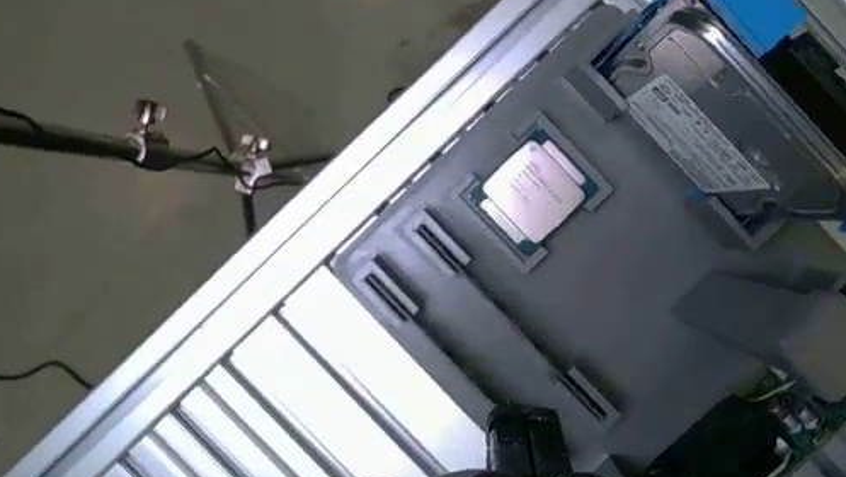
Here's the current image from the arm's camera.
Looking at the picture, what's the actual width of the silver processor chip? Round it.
0.05 m
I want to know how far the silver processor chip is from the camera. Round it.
0.34 m
